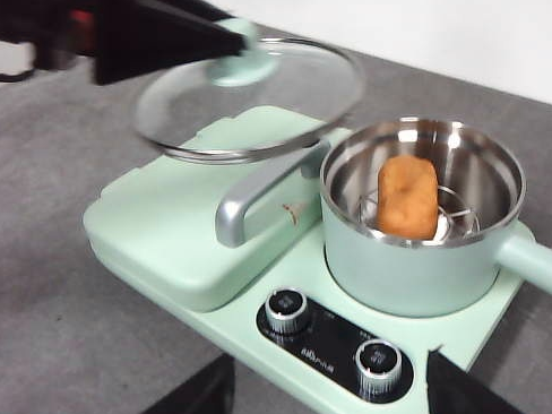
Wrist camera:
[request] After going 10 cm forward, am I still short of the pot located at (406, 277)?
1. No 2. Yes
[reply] 2. Yes
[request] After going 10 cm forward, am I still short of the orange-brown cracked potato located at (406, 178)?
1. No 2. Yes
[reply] 2. Yes
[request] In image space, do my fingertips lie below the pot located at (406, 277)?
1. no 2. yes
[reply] 2. yes
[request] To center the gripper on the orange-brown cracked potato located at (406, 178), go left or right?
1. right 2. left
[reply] 1. right
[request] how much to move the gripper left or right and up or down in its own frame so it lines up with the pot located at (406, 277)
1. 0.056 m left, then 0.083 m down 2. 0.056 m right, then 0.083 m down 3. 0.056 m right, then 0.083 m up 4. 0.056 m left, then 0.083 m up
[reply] 2. 0.056 m right, then 0.083 m down
